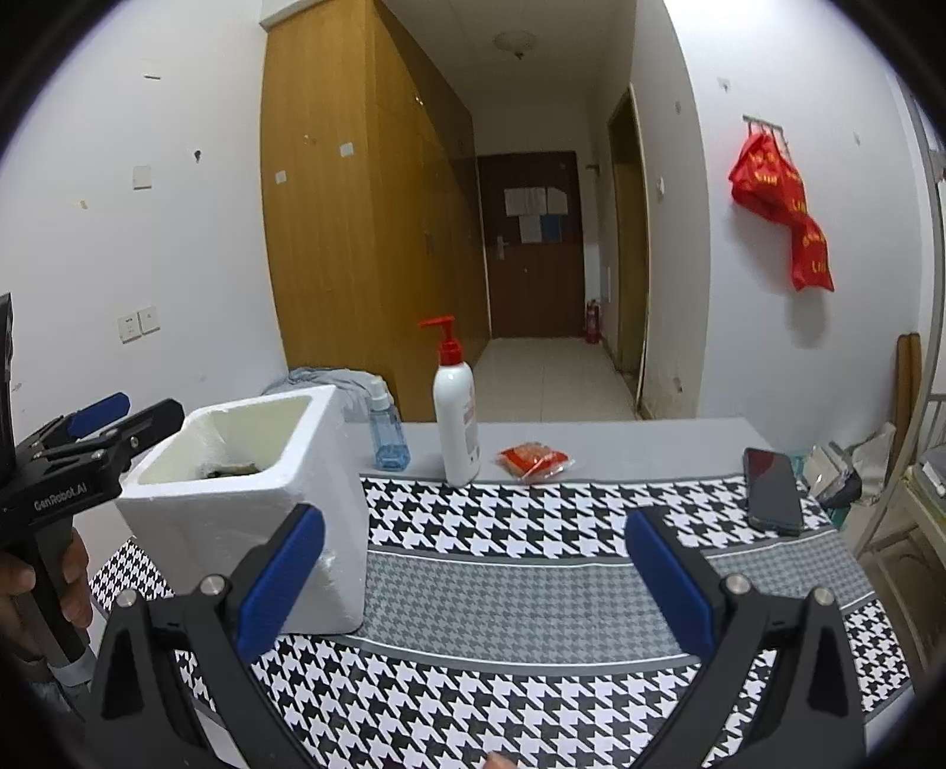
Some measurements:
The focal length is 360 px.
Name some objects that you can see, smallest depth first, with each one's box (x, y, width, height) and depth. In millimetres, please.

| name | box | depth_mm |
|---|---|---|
| white foam box | [116, 386, 253, 249] | 181 |
| black smartphone | [743, 448, 60, 88] | 303 |
| white pump bottle | [420, 316, 61, 171] | 394 |
| red snack packet | [497, 442, 75, 39] | 438 |
| clear blue spray bottle | [368, 376, 42, 95] | 479 |
| wooden wardrobe | [261, 0, 228, 421] | 1242 |
| grey cloth | [263, 367, 113, 56] | 1452 |
| brown door | [478, 153, 107, 185] | 3339 |
| red fire extinguisher | [585, 300, 16, 44] | 3569 |

